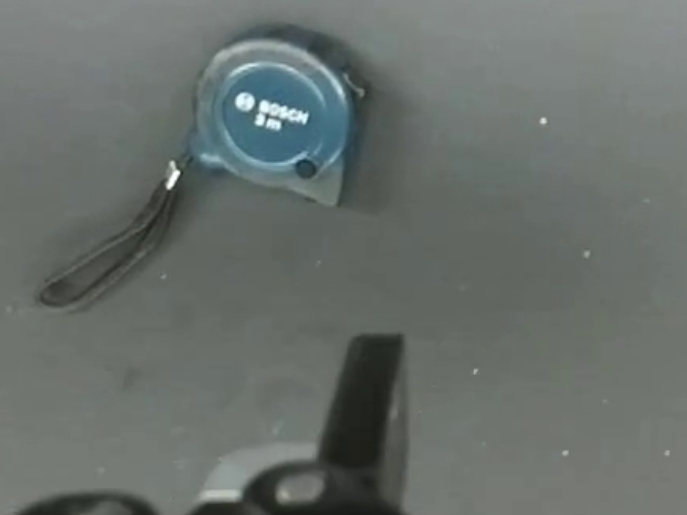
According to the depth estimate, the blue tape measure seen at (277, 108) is 43.0 cm from the camera.
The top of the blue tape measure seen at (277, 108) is 3.6 cm above the work surface.
